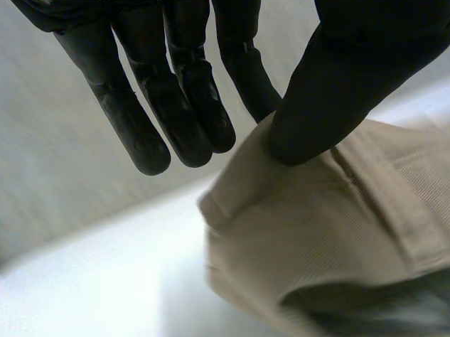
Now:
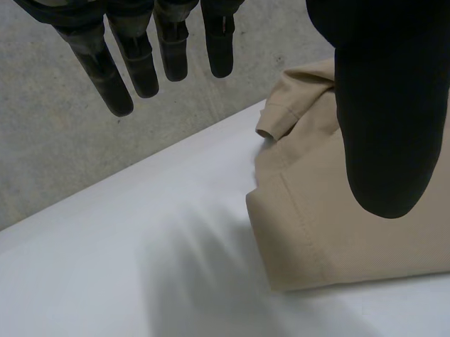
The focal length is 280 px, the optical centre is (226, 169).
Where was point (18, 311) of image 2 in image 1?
out of view
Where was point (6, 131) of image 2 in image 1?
[42, 163]
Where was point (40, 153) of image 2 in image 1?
[72, 185]
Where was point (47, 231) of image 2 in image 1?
[66, 274]
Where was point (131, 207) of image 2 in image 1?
[152, 260]
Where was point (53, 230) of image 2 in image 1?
[71, 274]
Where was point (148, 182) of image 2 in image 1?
[175, 230]
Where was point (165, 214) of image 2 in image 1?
[186, 279]
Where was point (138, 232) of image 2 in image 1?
[155, 299]
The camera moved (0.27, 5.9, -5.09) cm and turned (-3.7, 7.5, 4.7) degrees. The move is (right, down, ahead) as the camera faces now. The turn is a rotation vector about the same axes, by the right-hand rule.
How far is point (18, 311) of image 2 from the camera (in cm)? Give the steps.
Same point in image 1: out of view, so can't triangulate
Depth by eye ≈ 32.1 cm
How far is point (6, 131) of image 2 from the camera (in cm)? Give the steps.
Same point in image 1: (42, 163)
Lens distortion: small
Without the rotation = (42, 163) rotated by (3.7, -7.5, -4.7) degrees = (-17, 162)
Parallax in y = 162 − 131 = 31 px
Pixels from centre = 162 − 169 = -7 px
Depth = (focal length × move down − pixels from centre × move ahead) ÷ parallax = (280 × 5.9 − (-7) × (-5.09)) ÷ 31 = (1652 − 35.63) ÷ 31 = 1616.37 ÷ 31 = 52.1 cm
